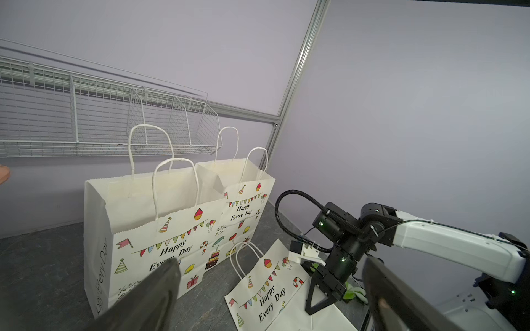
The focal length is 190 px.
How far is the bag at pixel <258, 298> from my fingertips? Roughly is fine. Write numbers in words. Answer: eighteen inches
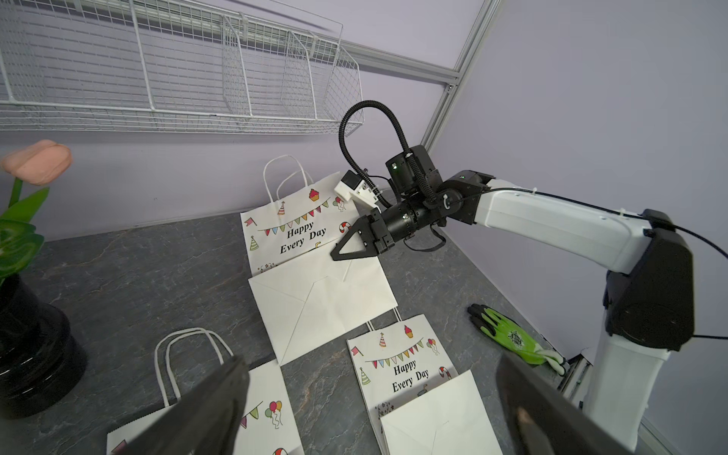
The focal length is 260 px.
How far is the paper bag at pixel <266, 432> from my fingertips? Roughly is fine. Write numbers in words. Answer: fifteen inches
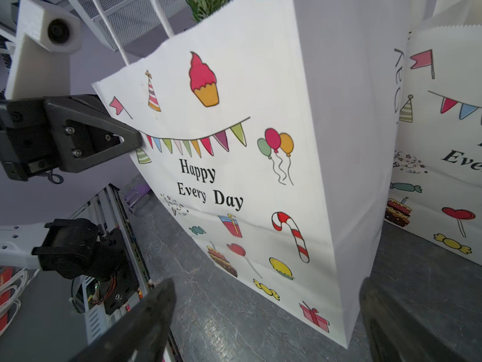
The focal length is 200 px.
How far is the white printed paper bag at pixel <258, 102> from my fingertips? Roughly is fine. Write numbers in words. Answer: three inches
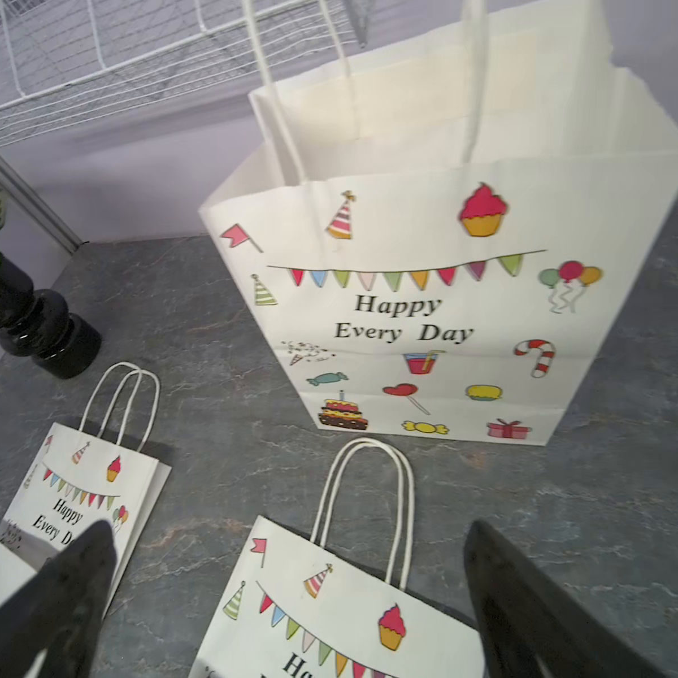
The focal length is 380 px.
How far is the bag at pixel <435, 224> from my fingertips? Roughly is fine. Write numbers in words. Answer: six inches
